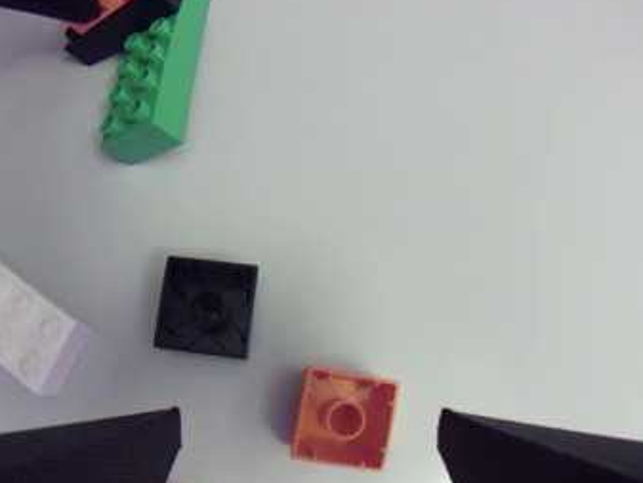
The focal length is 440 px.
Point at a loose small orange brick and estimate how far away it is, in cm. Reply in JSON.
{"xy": [348, 417], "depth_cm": 14.5}
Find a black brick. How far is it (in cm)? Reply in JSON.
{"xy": [207, 306], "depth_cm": 14.3}
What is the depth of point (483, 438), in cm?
8.8
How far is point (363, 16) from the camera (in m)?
0.20
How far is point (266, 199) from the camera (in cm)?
17.3
